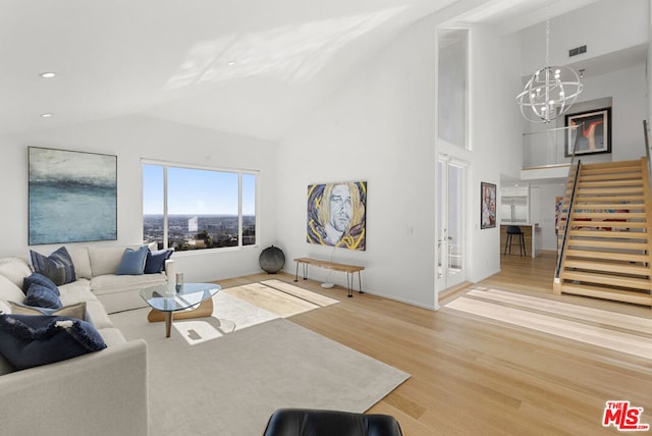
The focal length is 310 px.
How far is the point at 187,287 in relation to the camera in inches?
155

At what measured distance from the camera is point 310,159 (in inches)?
246

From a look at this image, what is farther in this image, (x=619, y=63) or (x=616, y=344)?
(x=619, y=63)

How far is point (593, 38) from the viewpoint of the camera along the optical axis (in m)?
7.54

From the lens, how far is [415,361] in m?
2.89

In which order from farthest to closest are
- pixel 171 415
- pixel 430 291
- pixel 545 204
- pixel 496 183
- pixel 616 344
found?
pixel 545 204 → pixel 496 183 → pixel 430 291 → pixel 616 344 → pixel 171 415

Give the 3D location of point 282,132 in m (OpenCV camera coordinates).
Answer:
(-0.95, -1.86, 6.71)

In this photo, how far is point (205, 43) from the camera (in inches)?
114

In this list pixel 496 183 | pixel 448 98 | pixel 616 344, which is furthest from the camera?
pixel 496 183

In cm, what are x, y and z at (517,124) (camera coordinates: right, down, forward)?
(490, -239, 788)

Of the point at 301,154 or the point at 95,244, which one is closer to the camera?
the point at 95,244

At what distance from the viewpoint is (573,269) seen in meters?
6.16

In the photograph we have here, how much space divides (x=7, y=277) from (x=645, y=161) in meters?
10.6

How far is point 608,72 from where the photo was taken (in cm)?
814

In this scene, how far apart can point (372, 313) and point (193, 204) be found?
154 inches

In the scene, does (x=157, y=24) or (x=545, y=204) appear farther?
(x=545, y=204)

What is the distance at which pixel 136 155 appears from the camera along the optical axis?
5.08 metres

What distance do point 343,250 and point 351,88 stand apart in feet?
9.53

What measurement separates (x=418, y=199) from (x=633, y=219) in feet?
18.9

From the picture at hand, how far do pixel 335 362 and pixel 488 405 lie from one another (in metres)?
1.25

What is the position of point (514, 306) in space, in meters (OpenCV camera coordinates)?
(2.79, 1.30, 4.53)

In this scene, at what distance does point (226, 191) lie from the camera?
6312mm

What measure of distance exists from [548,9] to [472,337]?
6.04m
